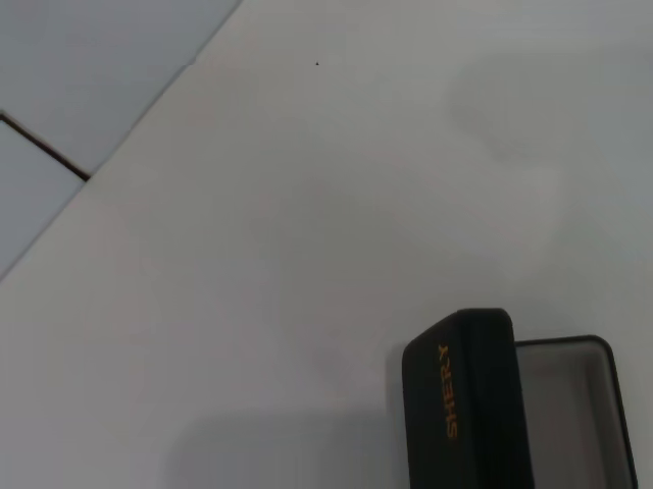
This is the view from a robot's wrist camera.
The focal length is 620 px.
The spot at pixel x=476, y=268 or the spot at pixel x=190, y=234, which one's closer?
the spot at pixel x=476, y=268
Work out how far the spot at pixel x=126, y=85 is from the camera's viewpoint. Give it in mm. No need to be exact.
343 mm
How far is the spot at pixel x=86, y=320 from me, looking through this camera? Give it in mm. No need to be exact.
326 mm
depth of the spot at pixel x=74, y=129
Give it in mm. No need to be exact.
334 mm
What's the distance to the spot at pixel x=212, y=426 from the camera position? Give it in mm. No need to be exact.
287 mm
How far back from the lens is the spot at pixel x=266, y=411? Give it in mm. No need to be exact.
283 mm
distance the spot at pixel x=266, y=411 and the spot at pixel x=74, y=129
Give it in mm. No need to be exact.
181 mm
